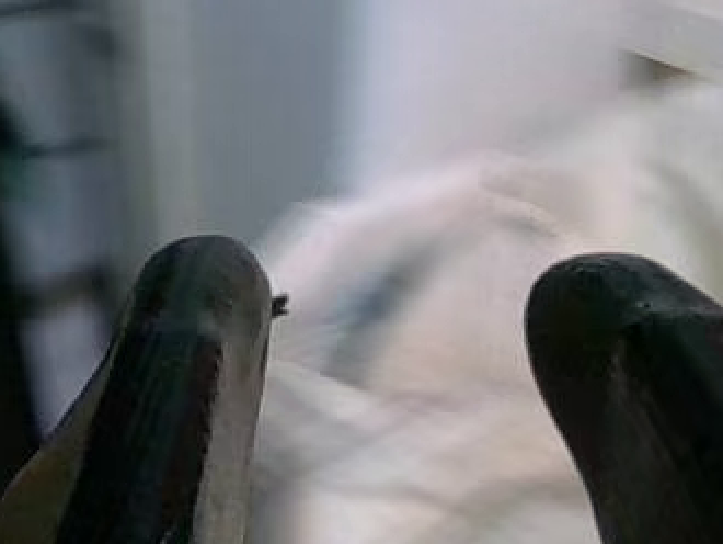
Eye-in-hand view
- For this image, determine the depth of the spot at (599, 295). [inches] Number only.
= 3.5
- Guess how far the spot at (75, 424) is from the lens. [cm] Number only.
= 6.7
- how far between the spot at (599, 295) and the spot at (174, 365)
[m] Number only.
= 0.043
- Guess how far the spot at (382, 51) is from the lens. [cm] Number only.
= 34.8
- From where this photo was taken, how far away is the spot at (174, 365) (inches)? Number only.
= 2.7
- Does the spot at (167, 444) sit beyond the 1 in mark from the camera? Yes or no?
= Yes.
